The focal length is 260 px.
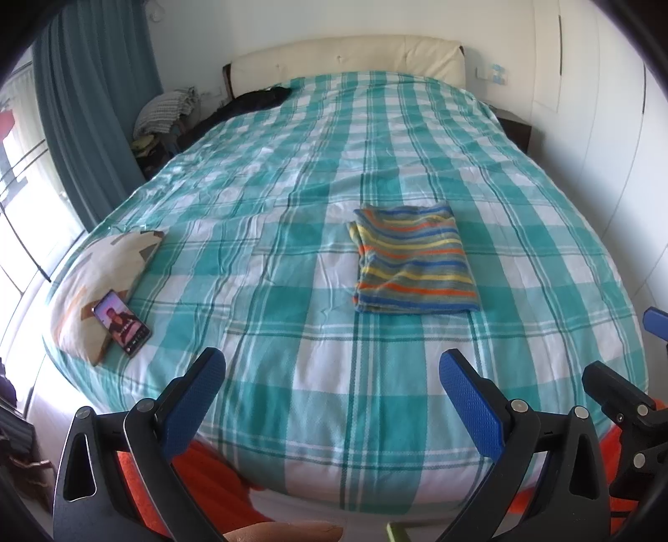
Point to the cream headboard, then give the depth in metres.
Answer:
(347, 58), 1.212 metres

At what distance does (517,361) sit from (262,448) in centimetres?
37.6

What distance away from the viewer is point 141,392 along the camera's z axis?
320 millimetres

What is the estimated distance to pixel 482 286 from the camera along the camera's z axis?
1.246 ft

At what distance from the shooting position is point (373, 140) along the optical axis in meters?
0.871

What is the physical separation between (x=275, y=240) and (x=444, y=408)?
0.428 meters

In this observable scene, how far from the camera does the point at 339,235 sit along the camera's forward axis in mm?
501

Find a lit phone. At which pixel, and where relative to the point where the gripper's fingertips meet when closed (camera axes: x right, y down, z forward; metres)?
[121,322], offset (-0.431, 0.061, 0.265)

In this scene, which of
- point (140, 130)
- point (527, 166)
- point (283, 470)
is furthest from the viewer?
point (140, 130)

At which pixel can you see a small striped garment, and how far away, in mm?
(413, 258), 412 mm

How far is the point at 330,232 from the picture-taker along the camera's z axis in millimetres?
514

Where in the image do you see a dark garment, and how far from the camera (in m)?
(258, 100), 1.318 m

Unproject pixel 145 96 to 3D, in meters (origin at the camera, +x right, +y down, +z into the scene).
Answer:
(-1.671, -1.633, 1.422)

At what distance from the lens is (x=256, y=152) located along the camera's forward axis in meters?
0.934

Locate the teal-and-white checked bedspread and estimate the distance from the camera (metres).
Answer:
[292, 292], 0.427 metres

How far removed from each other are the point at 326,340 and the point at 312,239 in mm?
220

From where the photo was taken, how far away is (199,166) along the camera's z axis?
0.955 metres

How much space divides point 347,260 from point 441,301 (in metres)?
0.180

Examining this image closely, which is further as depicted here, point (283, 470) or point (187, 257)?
point (187, 257)

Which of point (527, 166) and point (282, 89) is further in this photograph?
point (282, 89)

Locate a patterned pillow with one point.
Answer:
(99, 283)

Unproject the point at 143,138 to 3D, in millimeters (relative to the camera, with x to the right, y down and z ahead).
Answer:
(-1580, -1165, 1504)

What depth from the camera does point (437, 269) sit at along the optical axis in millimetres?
388
